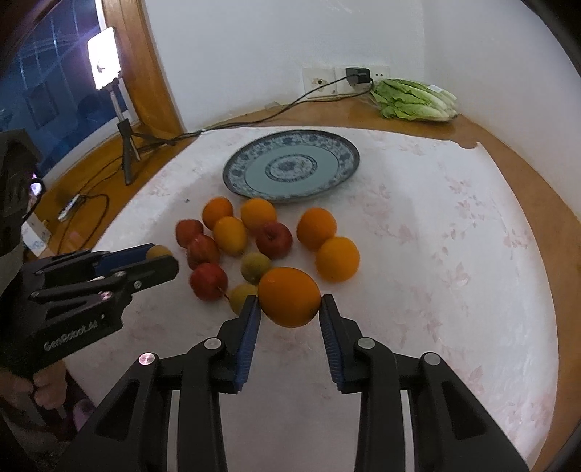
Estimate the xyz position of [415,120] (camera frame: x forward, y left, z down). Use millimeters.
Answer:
(375, -271, -269)

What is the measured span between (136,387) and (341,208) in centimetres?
22.3

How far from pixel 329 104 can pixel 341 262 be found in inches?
18.62

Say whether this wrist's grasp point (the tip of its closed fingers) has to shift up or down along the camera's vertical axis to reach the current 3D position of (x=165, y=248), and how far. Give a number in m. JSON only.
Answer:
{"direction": "up", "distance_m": 0.033}

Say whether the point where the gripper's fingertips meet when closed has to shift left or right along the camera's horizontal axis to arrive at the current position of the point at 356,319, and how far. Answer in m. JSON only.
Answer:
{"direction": "right", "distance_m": 0.048}

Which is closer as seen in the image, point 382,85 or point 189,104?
point 382,85

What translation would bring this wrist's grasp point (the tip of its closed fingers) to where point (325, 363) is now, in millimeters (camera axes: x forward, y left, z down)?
(9, -23, 46)

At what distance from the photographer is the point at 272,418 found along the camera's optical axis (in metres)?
0.12

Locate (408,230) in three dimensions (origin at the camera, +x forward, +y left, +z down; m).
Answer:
(0.197, -0.115, -0.014)

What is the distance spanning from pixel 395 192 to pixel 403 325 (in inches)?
5.99

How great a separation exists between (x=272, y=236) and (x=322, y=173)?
12.5 centimetres

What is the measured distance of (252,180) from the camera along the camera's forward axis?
10.73 inches

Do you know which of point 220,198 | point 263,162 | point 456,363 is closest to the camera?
point 456,363

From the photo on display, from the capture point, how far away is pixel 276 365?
142 mm

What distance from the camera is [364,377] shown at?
0.06m

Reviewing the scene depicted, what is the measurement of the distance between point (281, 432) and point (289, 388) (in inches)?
1.34

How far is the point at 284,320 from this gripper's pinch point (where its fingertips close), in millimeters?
21

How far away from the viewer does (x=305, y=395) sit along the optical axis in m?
0.13

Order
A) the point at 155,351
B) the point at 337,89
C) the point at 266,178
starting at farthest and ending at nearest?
the point at 337,89 > the point at 266,178 > the point at 155,351

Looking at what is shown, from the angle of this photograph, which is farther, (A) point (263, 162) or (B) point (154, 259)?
(A) point (263, 162)

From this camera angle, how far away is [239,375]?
0.07 metres

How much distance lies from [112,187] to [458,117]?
900 millimetres

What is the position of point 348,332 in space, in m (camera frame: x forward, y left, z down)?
(0.082, -0.023, 0.035)

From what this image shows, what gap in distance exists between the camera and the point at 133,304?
0.18 metres

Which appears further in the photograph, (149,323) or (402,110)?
(402,110)

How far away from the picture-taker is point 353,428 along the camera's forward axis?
0.10m

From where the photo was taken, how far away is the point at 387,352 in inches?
2.66
